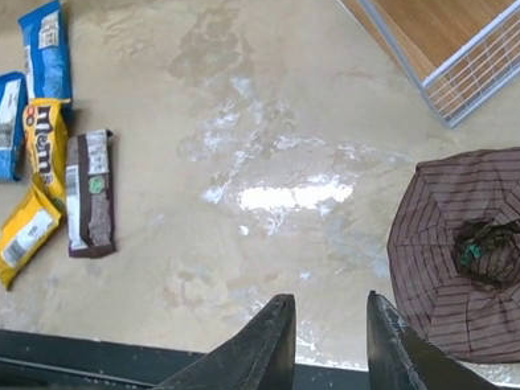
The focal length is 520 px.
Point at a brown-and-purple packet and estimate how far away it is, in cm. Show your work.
Pixel: (89, 176)
Edge pixels: (88, 134), (92, 257)
Apparent size = √((92 − 88)² + (257 − 134)²) = 123 px
True size ≈ 12.2 cm
Distance = focal length × true size ÷ apparent size = 520 × 12.2 ÷ 123 = 51.6 cm
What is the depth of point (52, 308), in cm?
54.0
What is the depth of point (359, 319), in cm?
40.0
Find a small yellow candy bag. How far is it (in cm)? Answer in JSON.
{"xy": [36, 218], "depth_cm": 52.3}
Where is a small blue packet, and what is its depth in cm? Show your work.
Pixel: (3, 132)
Edge pixels: (1, 178), (8, 73)
Apparent size = √((8 − 1)² + (178 − 73)²) = 105 px
True size ≈ 12.0 cm
Distance = focal length × true size ÷ apparent size = 520 × 12.0 ÷ 105 = 59.4 cm
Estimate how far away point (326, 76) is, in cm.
42.9
